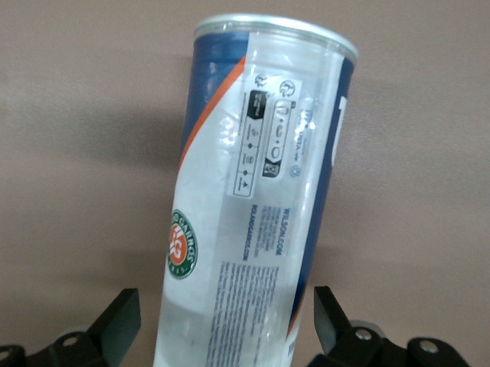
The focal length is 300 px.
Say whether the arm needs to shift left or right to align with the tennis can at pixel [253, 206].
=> Right for the tennis can at pixel [253, 206].
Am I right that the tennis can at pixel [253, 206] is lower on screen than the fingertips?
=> No.
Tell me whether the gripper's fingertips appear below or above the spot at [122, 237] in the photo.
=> In the photo, the gripper's fingertips are below the spot at [122, 237].
